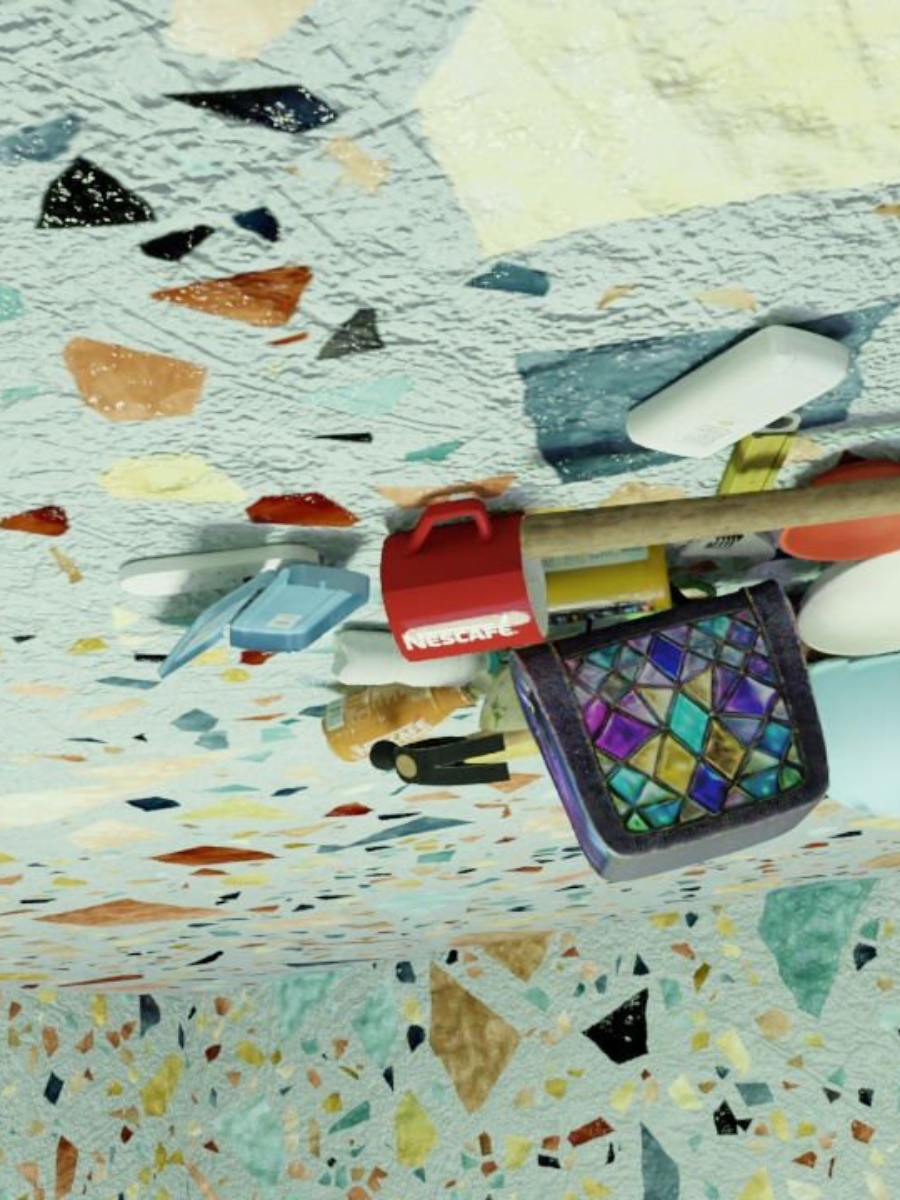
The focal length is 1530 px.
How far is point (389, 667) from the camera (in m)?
1.227
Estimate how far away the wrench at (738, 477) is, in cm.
102.8
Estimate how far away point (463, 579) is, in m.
0.988
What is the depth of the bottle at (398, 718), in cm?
135.4
